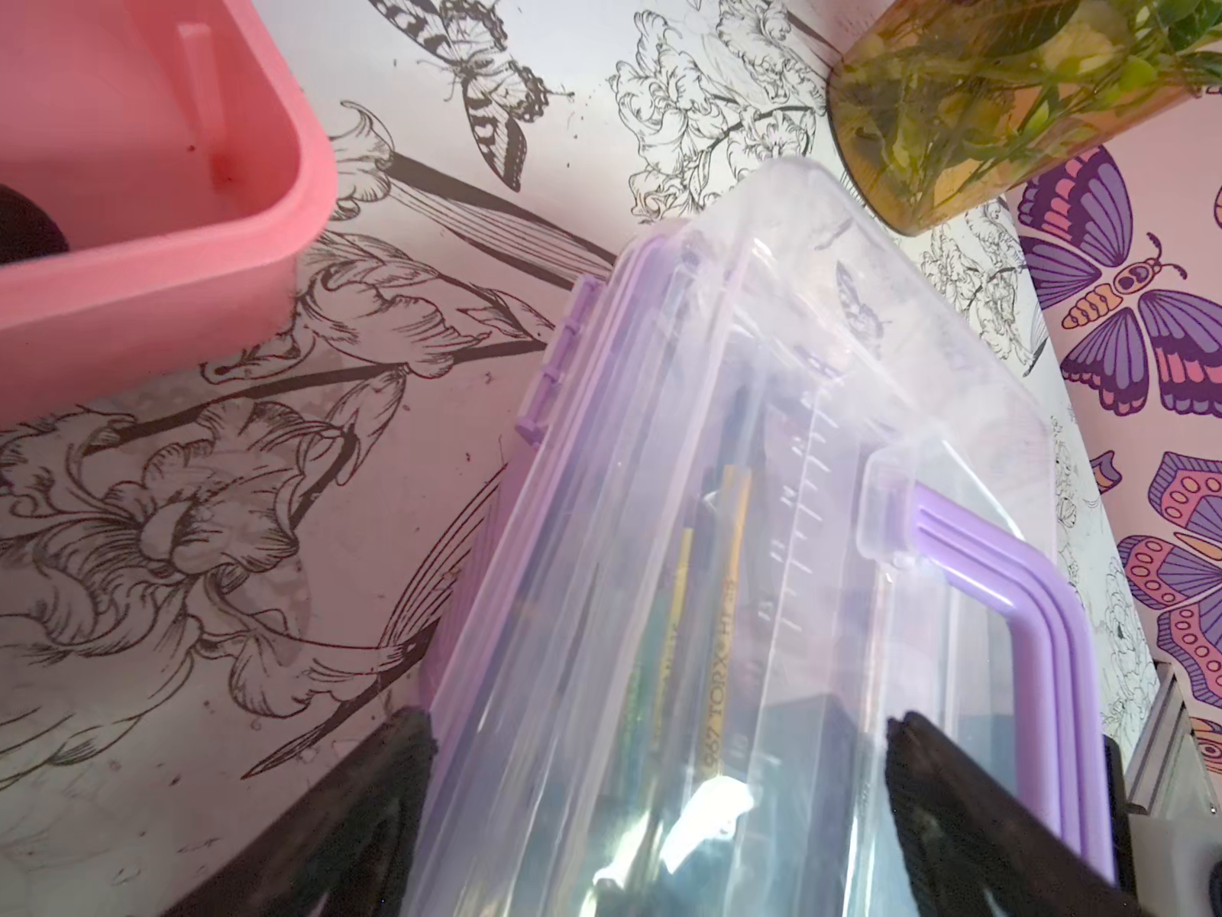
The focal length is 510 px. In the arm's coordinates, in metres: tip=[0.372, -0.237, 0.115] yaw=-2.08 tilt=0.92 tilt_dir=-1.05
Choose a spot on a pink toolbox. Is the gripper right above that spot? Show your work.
Pink toolbox: at (111, 302)
Where the gripper would land: (493, 677)
Error right in the picture ≈ -0.095 m
Error up in the picture ≈ 0.072 m
Picture right, in the arm's axes = (cos(yaw), sin(yaw)) = (cos(-2.08), sin(-2.08)) = (-0.487, -0.873)
Picture up, in the arm's axes = (-sin(yaw), cos(yaw)) = (0.873, -0.487)
Move = error right × picture right + error up × picture up = -0.095 × (-0.487, -0.873) + 0.072 × (0.873, -0.487) = (0.109, 0.048) m
Goal = tip + move = (0.372, -0.237) + (0.109, 0.048) = (0.481, -0.189) m
Length of the move = √(0.109² + 0.048²) = 0.119 m
Lined up (within 0.02 m)? 0.119 ≥ 0.02, so no
